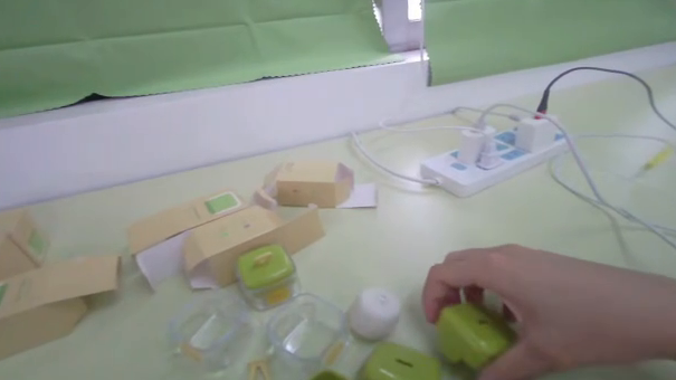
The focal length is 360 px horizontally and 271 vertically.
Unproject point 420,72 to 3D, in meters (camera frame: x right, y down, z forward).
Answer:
(0.140, -0.256, 0.570)

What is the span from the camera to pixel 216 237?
357 millimetres

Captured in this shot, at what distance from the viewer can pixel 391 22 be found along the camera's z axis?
0.561 m

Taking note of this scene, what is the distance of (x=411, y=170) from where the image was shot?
492mm

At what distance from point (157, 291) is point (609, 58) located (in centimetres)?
91.2

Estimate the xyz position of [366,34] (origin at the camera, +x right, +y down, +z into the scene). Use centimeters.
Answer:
(5.5, -37.0, 59.8)

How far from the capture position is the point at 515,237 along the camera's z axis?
0.395 m

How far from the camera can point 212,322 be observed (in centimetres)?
34.4

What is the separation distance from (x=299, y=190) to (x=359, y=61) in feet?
1.229

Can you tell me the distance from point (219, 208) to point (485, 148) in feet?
1.048

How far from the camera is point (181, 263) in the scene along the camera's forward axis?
368 millimetres

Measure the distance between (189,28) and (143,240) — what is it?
1.331ft

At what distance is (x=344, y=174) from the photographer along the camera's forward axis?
450 mm

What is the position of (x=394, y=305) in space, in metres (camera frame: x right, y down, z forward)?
(0.041, 0.106, 0.310)

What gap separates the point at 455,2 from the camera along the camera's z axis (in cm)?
49.9

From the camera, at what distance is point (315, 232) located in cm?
40.6
